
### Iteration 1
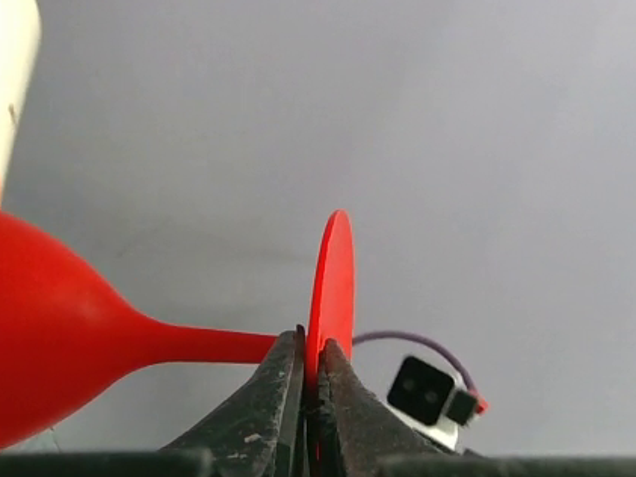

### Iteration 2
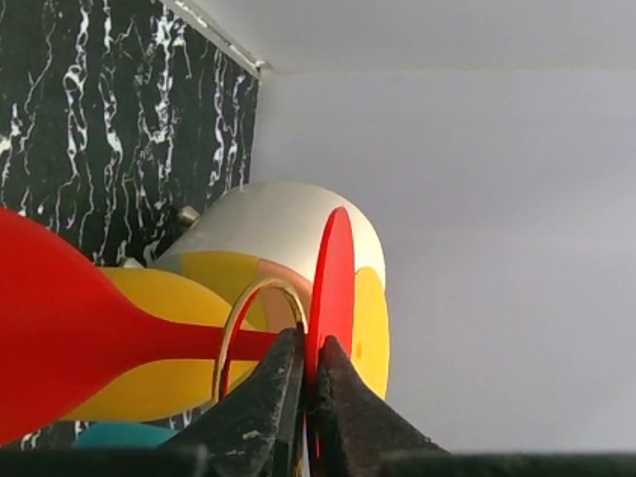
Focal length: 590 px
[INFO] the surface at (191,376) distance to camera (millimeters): 281
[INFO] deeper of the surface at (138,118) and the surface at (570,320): surface at (570,320)
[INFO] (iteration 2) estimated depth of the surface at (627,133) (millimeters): 780
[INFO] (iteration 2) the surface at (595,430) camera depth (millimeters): 751
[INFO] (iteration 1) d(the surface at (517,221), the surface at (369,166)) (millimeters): 166
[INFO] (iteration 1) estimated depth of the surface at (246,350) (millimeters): 150
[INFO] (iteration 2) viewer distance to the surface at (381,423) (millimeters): 84
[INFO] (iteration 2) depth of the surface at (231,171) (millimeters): 853
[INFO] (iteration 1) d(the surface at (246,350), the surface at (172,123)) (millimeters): 498
